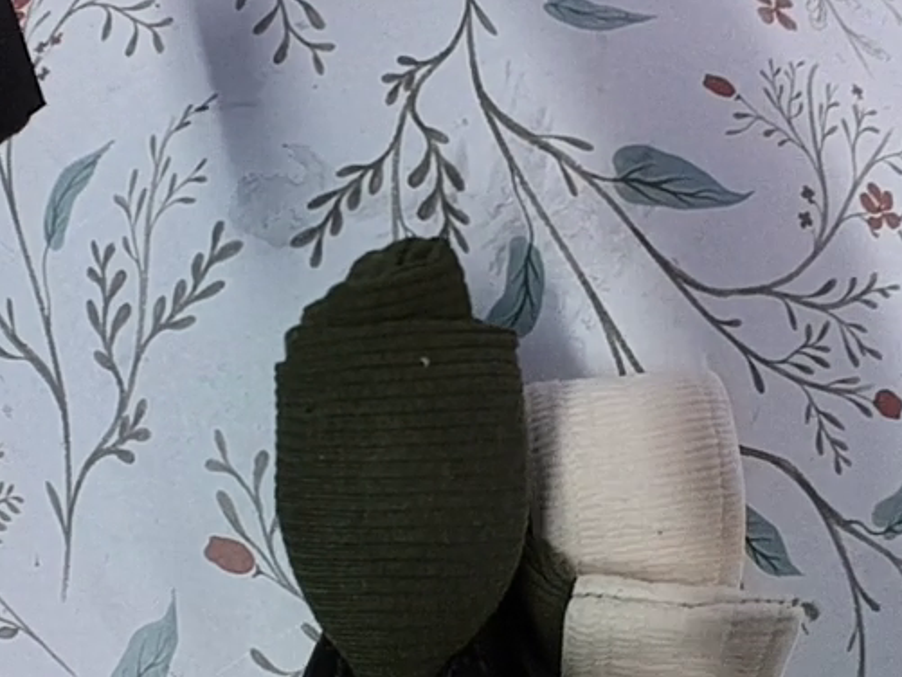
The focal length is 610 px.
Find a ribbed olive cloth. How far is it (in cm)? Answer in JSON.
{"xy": [402, 505], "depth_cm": 7.6}
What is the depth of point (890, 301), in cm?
11.0
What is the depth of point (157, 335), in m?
0.122
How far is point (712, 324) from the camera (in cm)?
11.3
